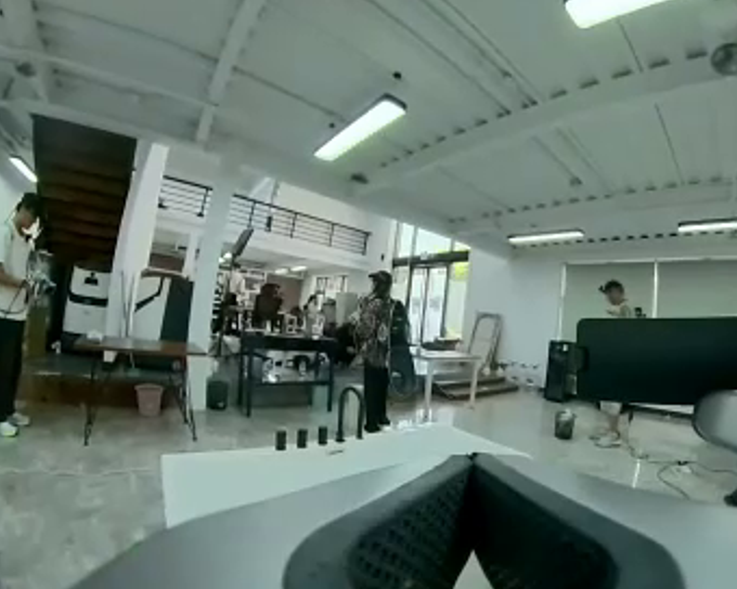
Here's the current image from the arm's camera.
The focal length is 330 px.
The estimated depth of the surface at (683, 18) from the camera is 84.6cm.
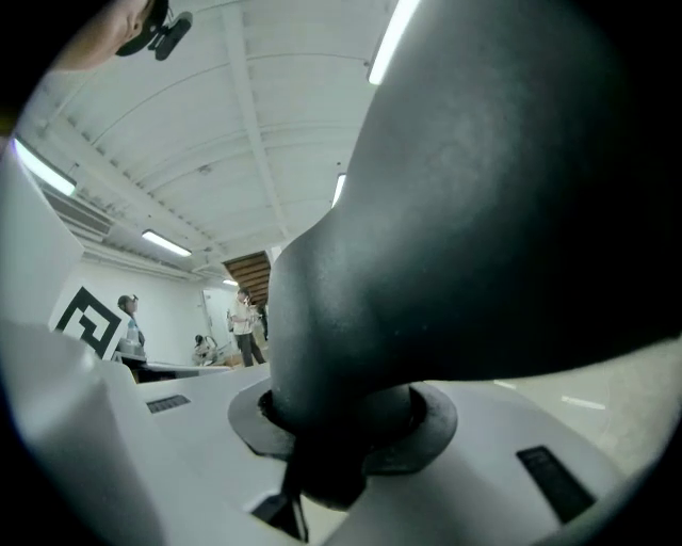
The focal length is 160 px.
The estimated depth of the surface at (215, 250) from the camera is 300.7cm.
